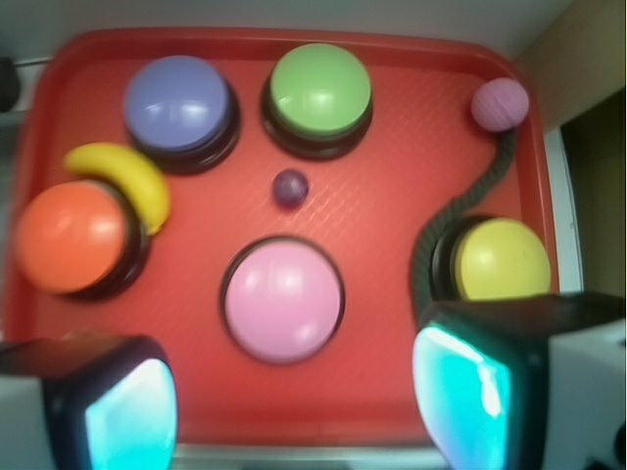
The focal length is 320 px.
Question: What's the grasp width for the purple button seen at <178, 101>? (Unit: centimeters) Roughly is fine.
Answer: 9

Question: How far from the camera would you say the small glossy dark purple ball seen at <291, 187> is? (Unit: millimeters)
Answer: 226

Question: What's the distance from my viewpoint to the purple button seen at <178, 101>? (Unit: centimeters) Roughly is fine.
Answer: 22

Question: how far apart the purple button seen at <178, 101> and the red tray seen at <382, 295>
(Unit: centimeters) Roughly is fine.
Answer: 20

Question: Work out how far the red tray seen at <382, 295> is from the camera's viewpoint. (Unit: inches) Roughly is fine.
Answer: 9

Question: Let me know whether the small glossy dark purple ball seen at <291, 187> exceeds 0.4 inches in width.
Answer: yes

